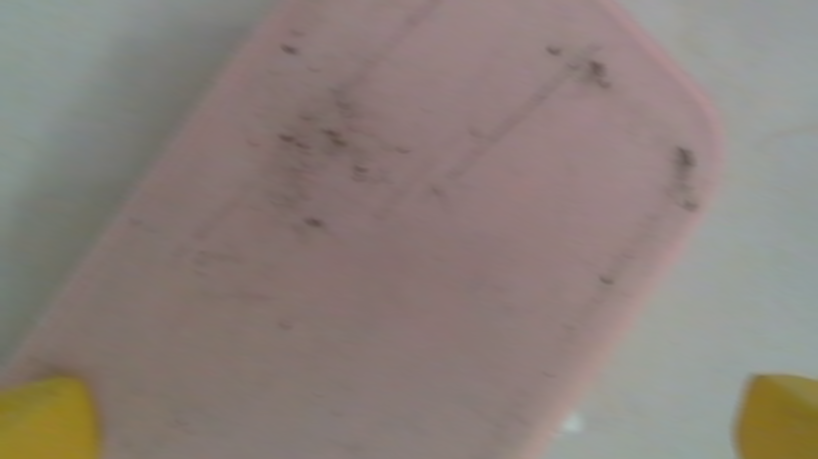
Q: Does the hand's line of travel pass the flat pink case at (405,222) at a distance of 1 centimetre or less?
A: No.
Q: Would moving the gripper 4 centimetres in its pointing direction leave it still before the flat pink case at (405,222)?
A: No.
